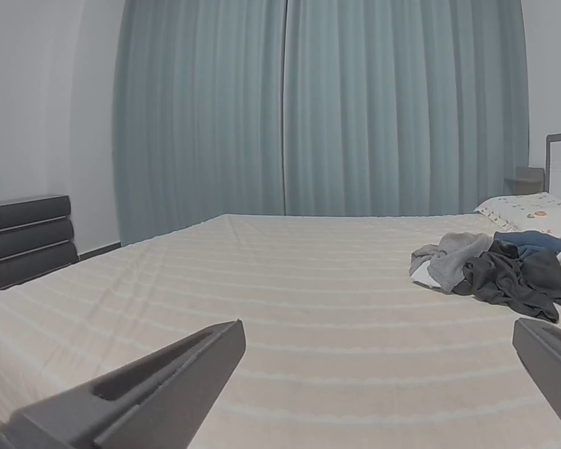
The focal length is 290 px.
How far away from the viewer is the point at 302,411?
0.368 m

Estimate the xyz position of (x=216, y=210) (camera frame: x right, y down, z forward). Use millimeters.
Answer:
(-480, -96, 2281)

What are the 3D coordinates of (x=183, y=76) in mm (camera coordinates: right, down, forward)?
(-815, -1112, 2174)

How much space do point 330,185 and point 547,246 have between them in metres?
1.463

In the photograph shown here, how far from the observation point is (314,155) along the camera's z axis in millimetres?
1933

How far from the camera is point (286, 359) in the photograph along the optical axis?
48.4cm

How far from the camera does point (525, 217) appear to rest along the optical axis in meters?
0.857

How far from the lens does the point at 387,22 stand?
1573mm

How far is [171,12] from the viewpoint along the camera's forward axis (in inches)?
83.59

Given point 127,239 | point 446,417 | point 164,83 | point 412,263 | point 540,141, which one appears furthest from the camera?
point 127,239

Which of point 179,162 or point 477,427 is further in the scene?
point 179,162

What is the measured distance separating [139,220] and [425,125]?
2420 mm

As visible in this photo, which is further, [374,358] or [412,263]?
[412,263]

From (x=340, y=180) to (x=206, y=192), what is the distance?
1023 mm

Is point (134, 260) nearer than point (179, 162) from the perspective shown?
Yes

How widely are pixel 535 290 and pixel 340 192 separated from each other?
1.503m

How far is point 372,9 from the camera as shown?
1588 mm

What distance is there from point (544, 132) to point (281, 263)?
5.471ft

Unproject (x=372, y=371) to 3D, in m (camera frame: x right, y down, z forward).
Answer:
(0.128, 0.231, 0.419)

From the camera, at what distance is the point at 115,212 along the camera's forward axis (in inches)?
105.18

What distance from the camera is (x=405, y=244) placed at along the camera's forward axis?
40.08 inches

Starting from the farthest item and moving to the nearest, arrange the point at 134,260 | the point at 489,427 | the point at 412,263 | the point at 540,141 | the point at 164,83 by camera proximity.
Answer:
the point at 164,83
the point at 540,141
the point at 134,260
the point at 412,263
the point at 489,427

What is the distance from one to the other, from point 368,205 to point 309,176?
443 mm
